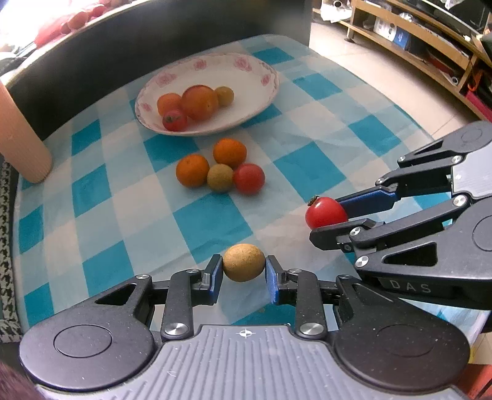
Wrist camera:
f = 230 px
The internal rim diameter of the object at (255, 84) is 17 centimetres.
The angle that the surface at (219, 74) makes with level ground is 13°.
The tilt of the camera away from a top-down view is 28°.
